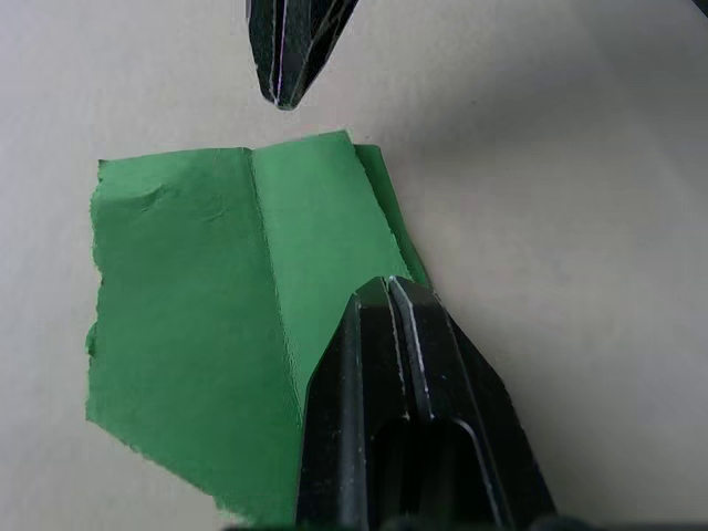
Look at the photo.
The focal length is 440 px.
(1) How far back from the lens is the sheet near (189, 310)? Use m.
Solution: About 0.105 m.
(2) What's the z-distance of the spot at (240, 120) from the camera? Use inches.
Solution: About 6.0 in.
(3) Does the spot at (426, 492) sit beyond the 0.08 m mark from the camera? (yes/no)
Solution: No.
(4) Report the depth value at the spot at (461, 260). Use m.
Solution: About 0.123 m.
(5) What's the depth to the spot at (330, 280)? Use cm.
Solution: About 11.1 cm.
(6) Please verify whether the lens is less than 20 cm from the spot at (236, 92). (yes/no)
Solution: Yes.
